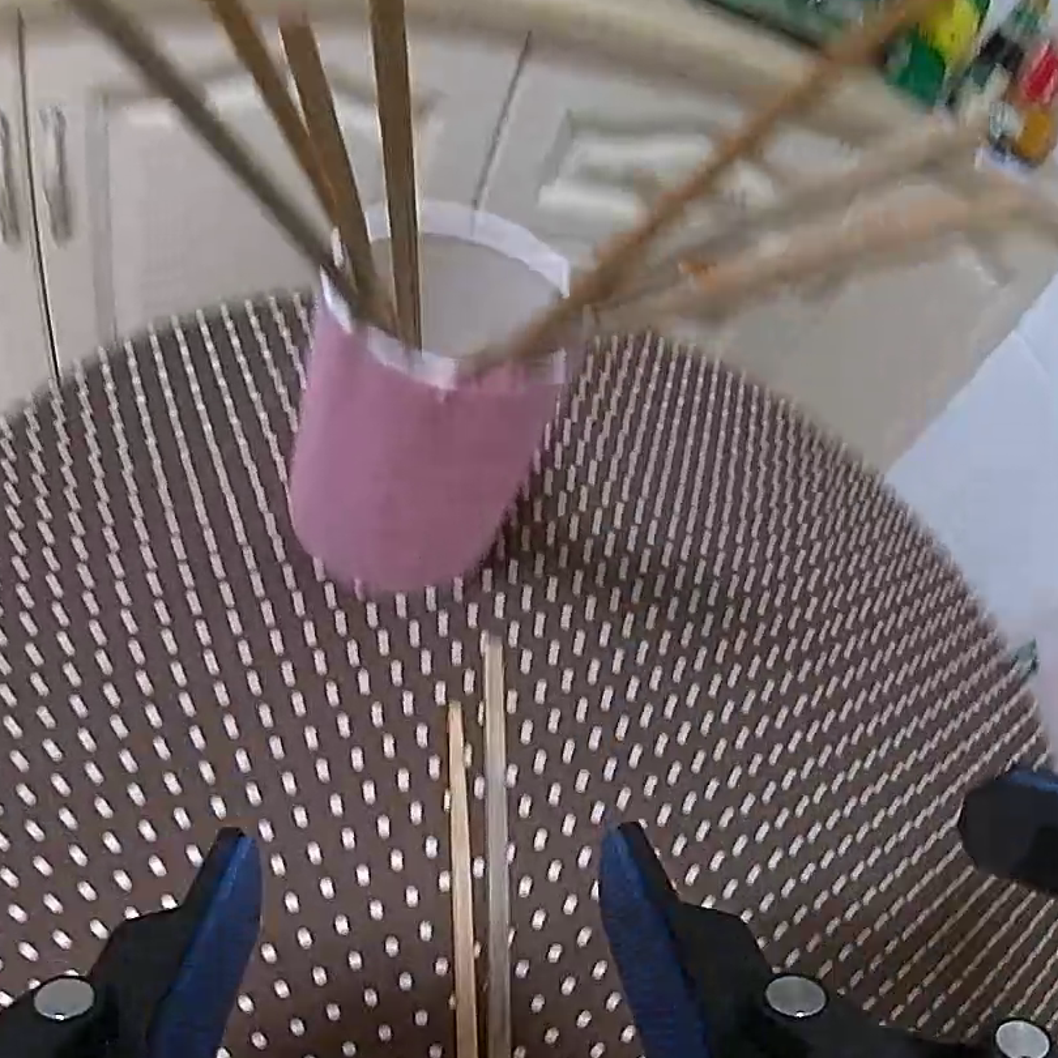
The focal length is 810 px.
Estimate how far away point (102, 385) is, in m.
0.308
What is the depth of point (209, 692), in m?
0.256
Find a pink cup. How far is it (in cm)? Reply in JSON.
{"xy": [413, 456], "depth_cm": 22.6}
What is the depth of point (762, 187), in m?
0.666
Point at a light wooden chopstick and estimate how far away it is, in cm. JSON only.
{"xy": [457, 738], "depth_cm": 26.4}
